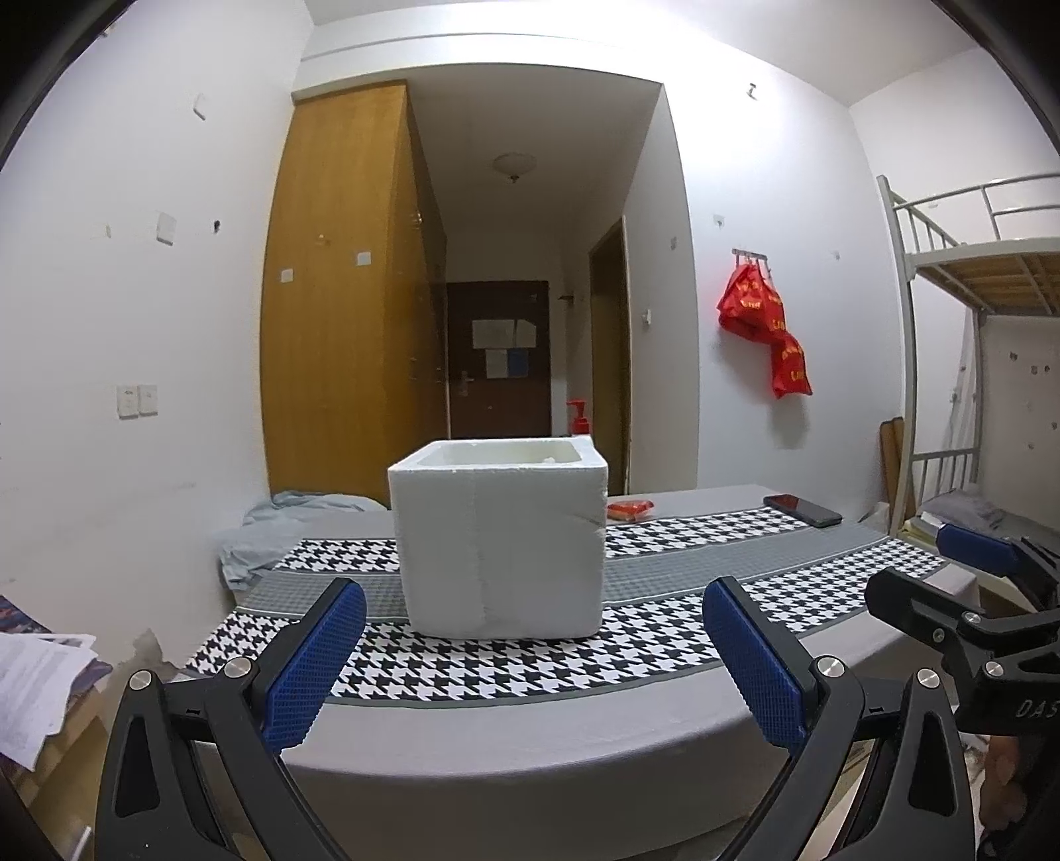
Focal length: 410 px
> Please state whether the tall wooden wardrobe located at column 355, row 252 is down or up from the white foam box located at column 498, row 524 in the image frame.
up
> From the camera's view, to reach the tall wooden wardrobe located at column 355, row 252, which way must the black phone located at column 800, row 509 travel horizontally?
left
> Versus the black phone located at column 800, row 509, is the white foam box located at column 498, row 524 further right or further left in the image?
left
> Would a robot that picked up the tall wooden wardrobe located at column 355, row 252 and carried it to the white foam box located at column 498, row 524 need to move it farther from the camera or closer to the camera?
closer
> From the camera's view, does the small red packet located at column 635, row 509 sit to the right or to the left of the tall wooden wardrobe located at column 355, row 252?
right
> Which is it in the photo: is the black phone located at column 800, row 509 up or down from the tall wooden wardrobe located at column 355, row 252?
down
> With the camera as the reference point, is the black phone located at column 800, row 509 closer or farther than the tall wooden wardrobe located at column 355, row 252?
closer
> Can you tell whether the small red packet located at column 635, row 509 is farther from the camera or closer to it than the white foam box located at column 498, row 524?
farther
